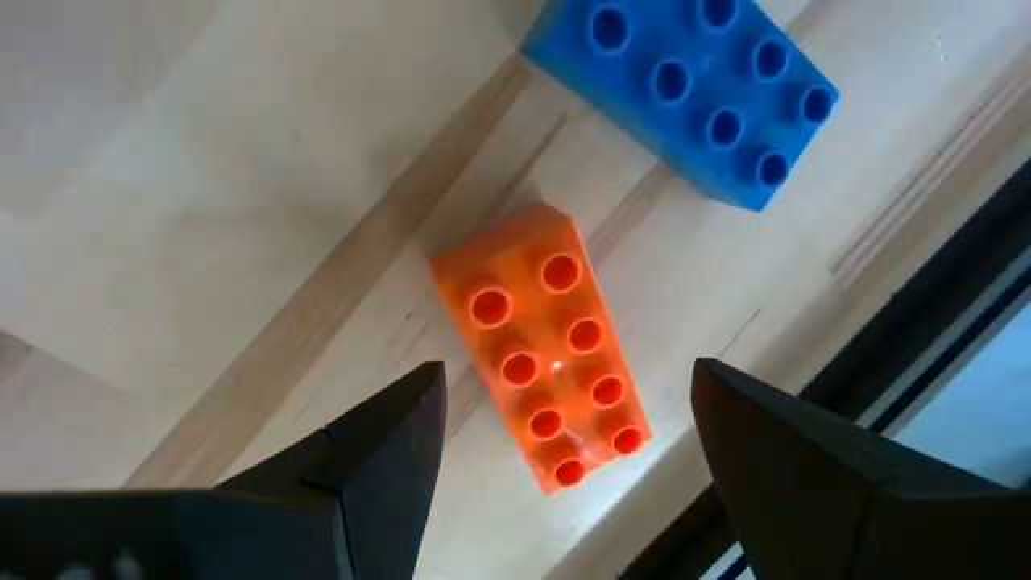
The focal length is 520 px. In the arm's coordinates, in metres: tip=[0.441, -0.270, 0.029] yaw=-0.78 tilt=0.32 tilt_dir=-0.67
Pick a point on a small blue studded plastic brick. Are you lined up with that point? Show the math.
Small blue studded plastic brick: at (693, 71)
Where the gripper would land: (556, 355)
Offset right in the picture ≈ 0.029 m
Offset up in the picture ≈ 0.061 m
Picture right, in the arm's axes = (cos(yaw), sin(yaw)) = (cos(-0.78), sin(-0.78)) = (0.711, -0.703)
Picture up, in the arm's axes = (-sin(yaw), cos(yaw)) = (0.703, 0.711)
Move = offset right × picture right + offset up × picture up = 0.029 × (0.711, -0.703) + 0.061 × (0.703, 0.711) = (0.064, 0.023) m
Target = tip + move = (0.441, -0.270) + (0.064, 0.023) = (0.505, -0.247) m
Length of the move = √(0.064² + 0.023²) = 0.068 m
Lined up (within 0.02 m)? 0.068 ≥ 0.02, so no
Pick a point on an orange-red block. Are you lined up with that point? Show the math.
Orange-red block: at (517, 287)
Where the gripper would land: (556, 355)
Offset right in the picture ≈ -0.009 m
Offset up in the picture ≈ 0.016 m
Picture right, in the arm's axes = (cos(yaw), sin(yaw)) = (cos(-0.78), sin(-0.78)) = (0.711, -0.703)
Picture up, in the arm's axes = (-sin(yaw), cos(yaw)) = (0.703, 0.711)
Move = offset right × picture right + offset up × picture up = -0.009 × (0.711, -0.703) + 0.016 × (0.703, 0.711) = (0.005, 0.018) m
Target = tip + move = (0.441, -0.270) + (0.005, 0.018) = (0.446, -0.252) m
Length of the move = √(0.005² + 0.018²) = 0.019 m
Lined up (within 0.02 m)? 0.019 < 0.02, so yes
